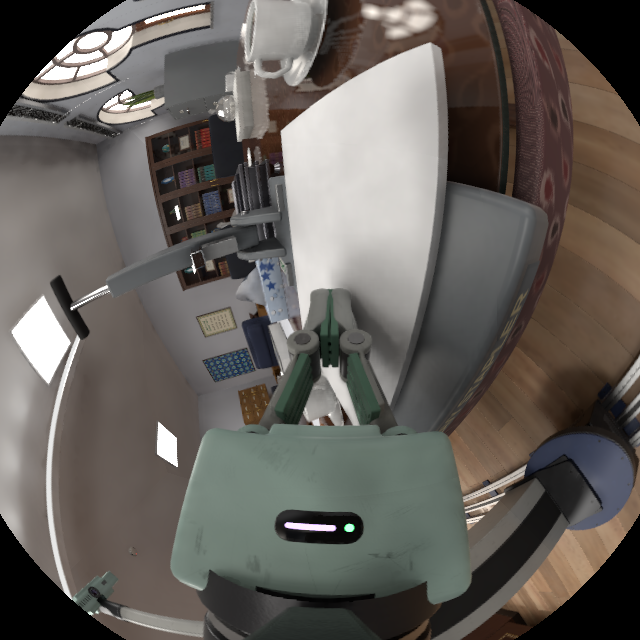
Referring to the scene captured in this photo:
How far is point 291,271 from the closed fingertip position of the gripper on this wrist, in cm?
18.1

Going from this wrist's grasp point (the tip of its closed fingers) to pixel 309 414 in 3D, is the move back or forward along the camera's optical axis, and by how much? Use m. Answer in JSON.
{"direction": "forward", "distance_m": 0.197}

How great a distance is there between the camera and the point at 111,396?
181.2cm

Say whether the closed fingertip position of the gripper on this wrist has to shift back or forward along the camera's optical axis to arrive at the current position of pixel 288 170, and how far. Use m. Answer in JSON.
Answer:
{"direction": "forward", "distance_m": 0.042}

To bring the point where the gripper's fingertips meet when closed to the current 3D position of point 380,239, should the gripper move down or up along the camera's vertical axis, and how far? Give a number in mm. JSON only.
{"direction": "up", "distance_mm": 33}

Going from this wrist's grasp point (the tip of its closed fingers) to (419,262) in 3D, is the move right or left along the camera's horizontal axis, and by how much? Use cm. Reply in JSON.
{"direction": "right", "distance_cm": 2.9}

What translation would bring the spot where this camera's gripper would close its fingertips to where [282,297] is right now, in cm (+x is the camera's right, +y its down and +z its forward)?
(-11.2, -6.1, 48.8)

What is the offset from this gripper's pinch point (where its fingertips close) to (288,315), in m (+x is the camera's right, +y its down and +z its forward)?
(-0.100, -0.011, 0.527)

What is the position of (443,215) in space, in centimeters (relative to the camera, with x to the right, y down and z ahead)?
(4.0, -3.4, 6.0)

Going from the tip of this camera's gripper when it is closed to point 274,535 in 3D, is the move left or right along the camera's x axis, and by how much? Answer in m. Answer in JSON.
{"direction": "left", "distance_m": 0.016}

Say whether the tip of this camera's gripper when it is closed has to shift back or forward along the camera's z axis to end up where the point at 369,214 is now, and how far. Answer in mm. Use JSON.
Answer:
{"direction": "back", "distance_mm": 45}

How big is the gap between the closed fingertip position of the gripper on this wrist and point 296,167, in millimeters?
129

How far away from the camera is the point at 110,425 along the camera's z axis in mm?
1590

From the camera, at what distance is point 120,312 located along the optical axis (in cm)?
250.9

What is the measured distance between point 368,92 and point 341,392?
227 mm

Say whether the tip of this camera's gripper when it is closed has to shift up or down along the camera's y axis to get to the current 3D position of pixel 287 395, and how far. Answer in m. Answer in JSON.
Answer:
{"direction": "down", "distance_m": 0.030}

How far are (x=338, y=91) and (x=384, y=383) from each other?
0.528ft

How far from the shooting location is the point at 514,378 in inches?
26.09

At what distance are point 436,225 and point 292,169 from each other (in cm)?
16.0

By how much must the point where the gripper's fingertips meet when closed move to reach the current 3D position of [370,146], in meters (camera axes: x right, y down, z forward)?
(0.014, -0.069, -0.065)
